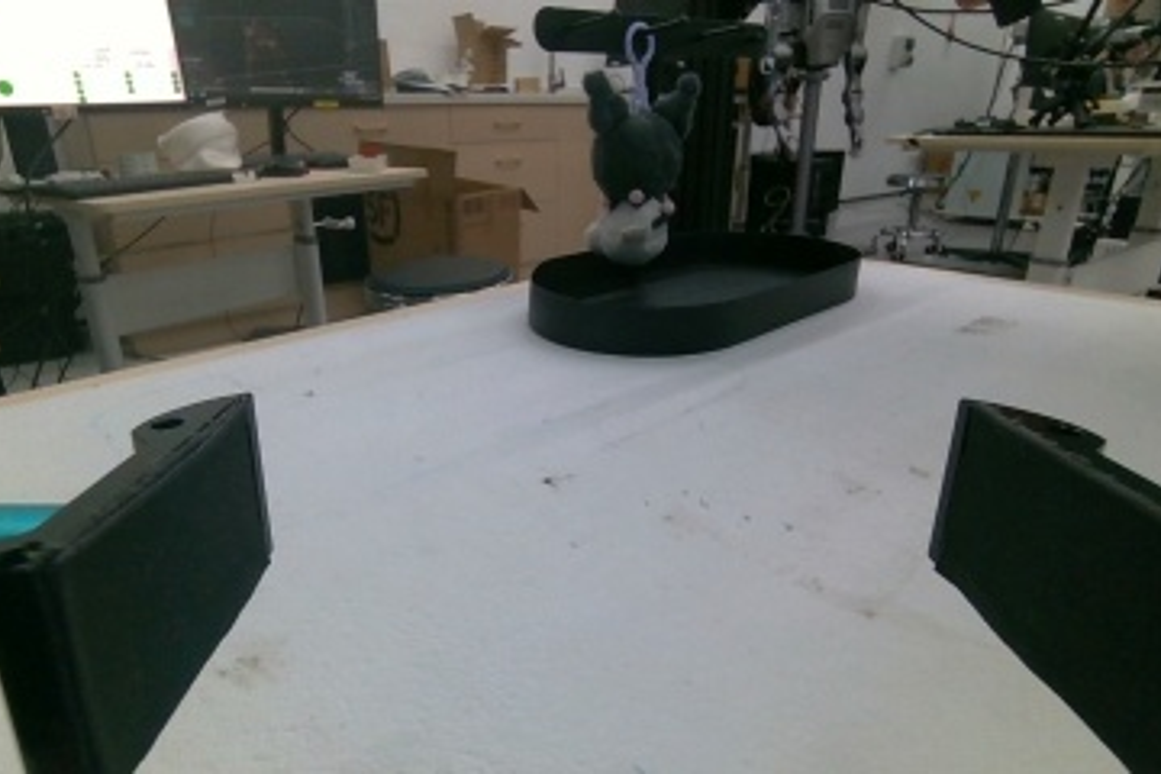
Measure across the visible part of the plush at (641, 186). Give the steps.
Actual size ≈ 10.6 cm
Endpoints: (641, 104), (641, 262)
Size in the image = 262 − 104 = 158 px
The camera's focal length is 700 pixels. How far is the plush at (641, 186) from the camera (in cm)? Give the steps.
Distance from the camera = focal length × actual size / size in the image = 700 × 10.6 / 158 = 47.0 cm
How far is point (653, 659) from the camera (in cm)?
18.5
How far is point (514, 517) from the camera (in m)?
0.250
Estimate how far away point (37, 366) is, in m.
2.188
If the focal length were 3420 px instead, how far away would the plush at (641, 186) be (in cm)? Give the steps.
Distance from the camera = focal length × actual size / size in the image = 3420 × 10.6 / 158 = 229.4 cm
